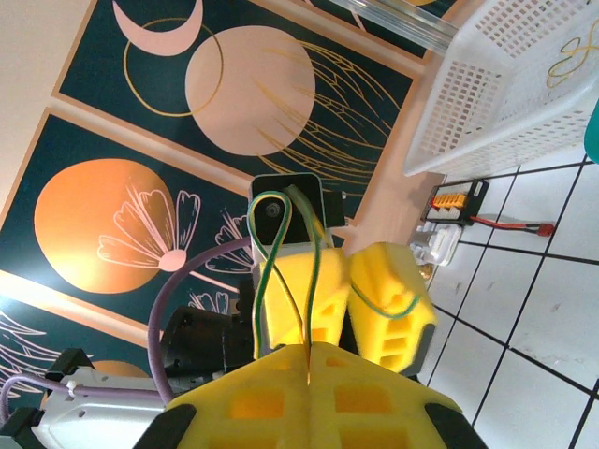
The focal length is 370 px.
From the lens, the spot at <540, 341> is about 0.335m away.
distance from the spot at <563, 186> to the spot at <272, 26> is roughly 0.581m
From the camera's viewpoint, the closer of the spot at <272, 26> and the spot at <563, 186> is the spot at <563, 186>.
